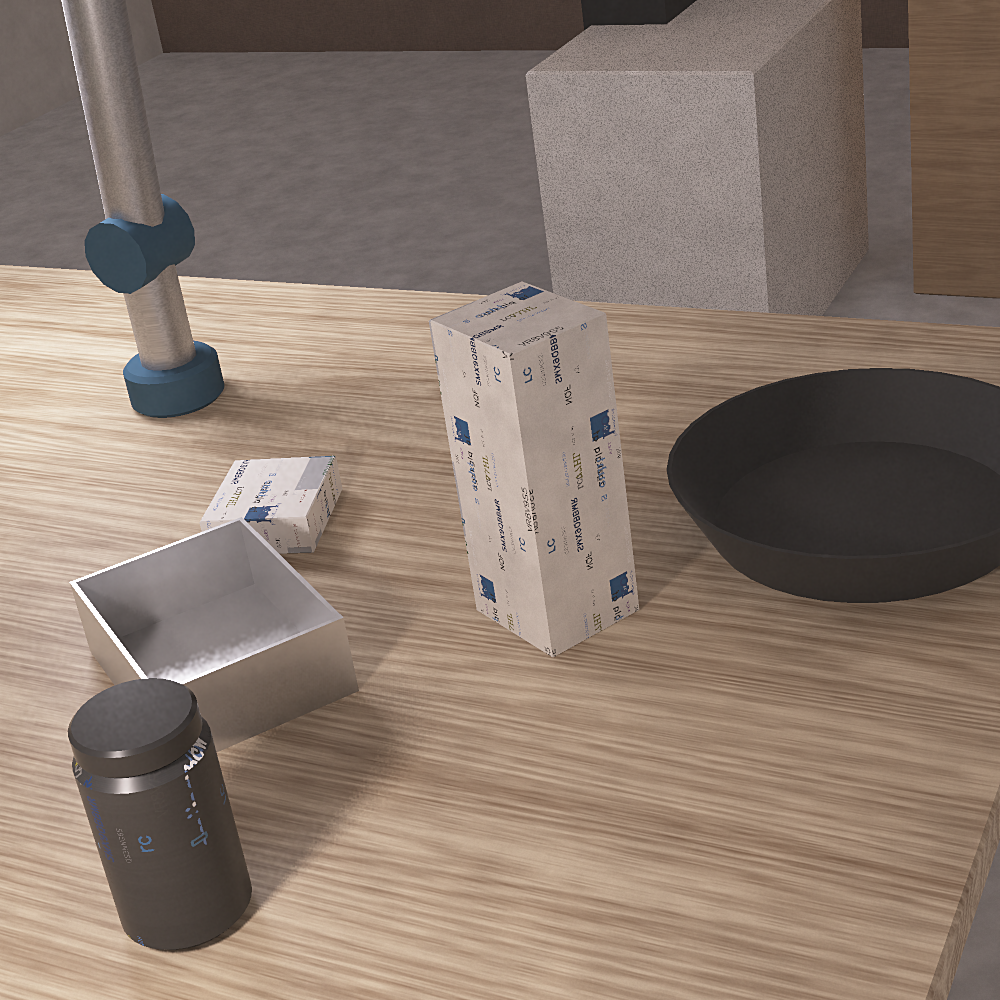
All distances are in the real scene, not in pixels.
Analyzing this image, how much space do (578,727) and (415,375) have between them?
0.486 meters

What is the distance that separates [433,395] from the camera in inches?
52.03

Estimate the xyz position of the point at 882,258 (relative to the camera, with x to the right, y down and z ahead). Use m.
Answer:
(0.671, -0.424, 3.066)

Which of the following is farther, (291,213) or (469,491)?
(291,213)

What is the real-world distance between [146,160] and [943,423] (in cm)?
59.6

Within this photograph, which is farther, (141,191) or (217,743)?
(141,191)

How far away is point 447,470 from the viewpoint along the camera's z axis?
1.213m

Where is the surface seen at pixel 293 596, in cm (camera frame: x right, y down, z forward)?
(-12.2, 5.7, 103.6)

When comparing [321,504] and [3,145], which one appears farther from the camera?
[3,145]

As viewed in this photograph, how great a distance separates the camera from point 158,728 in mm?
779

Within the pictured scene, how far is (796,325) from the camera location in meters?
1.344

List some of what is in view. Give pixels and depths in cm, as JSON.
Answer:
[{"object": "bin", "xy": [217, 623], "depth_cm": 107.2}]

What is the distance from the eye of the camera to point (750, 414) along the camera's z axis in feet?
3.783

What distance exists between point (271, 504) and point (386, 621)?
141 mm

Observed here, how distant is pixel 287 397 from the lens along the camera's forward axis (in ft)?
4.441

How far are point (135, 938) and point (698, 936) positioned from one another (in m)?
0.264

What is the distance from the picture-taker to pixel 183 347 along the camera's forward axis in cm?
134.3

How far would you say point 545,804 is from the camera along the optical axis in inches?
34.82
